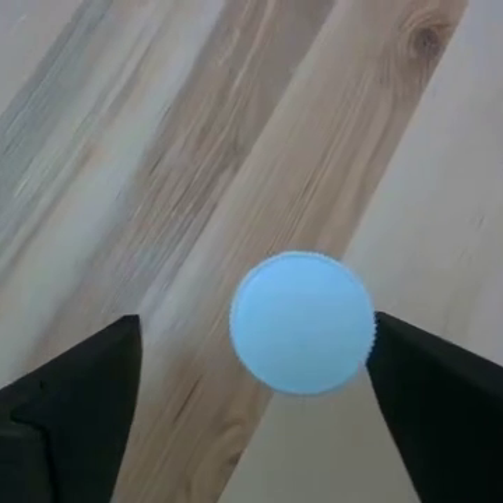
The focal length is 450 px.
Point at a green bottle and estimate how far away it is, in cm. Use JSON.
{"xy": [302, 324], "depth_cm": 8.3}
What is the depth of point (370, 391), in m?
0.138
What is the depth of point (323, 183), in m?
0.153
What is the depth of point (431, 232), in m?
0.148
